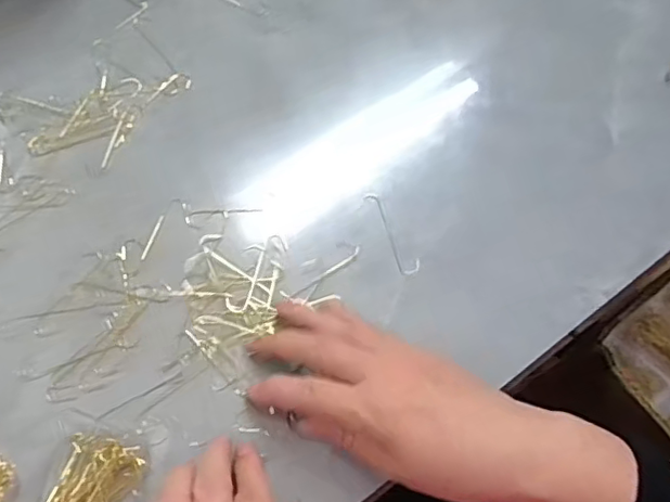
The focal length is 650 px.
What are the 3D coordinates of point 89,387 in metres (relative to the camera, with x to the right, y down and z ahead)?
(-0.144, 0.080, 0.360)

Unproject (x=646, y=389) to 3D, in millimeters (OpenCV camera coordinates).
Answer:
(341, 157, 734)

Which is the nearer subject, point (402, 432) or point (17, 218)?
point (402, 432)

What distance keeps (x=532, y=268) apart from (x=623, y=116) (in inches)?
5.94

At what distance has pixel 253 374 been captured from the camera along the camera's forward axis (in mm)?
374

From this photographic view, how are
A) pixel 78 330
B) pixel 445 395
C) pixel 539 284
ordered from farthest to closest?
pixel 539 284, pixel 78 330, pixel 445 395

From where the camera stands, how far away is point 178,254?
1.319 feet

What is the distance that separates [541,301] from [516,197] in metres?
0.077

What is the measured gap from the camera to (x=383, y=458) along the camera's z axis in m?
0.329

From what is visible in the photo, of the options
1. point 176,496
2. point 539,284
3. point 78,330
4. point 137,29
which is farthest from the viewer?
point 137,29

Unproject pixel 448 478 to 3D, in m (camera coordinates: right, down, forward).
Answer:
(0.055, 0.114, 0.318)

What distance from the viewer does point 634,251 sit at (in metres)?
0.448

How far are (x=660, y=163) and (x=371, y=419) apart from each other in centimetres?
29.4

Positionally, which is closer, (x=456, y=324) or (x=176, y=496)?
(x=176, y=496)

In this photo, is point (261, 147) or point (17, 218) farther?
point (261, 147)

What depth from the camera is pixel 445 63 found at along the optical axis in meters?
0.510

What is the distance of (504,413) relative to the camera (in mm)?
334

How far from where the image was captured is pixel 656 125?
49.2 centimetres

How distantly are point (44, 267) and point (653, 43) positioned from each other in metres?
0.487

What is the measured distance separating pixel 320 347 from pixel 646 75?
351mm

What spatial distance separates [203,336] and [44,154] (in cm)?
17.2

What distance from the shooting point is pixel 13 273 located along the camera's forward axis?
39.1cm

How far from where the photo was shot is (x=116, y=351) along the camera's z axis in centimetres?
37.2
